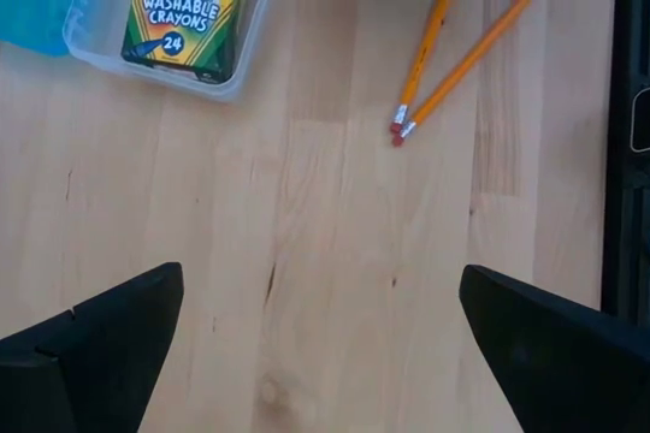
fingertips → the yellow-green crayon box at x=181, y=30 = 227 mm
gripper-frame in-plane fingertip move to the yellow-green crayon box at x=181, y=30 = 81 mm left, 87 mm up
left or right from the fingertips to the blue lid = left
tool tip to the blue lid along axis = 213 mm
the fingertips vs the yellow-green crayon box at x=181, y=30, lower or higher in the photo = lower
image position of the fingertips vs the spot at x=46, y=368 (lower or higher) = higher
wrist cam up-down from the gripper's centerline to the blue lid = 95 mm up
